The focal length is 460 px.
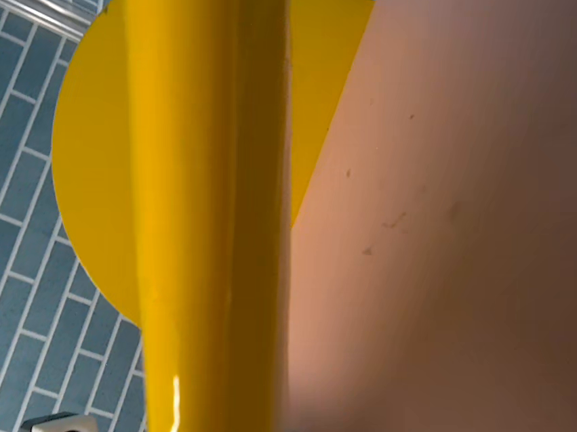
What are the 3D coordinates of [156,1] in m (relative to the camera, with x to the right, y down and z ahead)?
(-0.015, -0.022, 0.049)

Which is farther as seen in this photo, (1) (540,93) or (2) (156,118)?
(1) (540,93)

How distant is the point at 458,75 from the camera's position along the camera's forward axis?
0.183 meters

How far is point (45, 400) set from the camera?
55.4 cm

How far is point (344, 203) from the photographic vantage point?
0.216 metres

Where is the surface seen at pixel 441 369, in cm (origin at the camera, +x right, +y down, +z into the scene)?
(4.0, 4.0, 14.2)

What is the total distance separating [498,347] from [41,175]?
58.5cm

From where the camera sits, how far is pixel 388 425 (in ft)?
0.493

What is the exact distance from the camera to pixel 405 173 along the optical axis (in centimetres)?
18.8

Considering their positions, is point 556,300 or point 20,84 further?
point 20,84

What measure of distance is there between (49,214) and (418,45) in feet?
1.705

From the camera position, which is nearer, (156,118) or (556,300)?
(156,118)

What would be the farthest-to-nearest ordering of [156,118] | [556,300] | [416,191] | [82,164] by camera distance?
[82,164], [416,191], [556,300], [156,118]

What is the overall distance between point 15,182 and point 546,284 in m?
0.598

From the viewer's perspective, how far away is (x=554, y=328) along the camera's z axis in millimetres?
122

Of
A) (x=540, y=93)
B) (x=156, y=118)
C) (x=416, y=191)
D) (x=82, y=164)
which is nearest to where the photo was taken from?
(x=156, y=118)

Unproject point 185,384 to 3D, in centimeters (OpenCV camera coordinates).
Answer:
(-1.4, 2.0, 5.8)

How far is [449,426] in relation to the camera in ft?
0.437

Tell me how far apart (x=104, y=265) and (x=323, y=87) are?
0.141m

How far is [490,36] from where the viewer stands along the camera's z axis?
7.00 inches

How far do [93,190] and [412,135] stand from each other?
0.465 ft

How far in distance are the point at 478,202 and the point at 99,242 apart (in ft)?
0.520

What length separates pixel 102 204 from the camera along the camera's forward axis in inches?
8.31
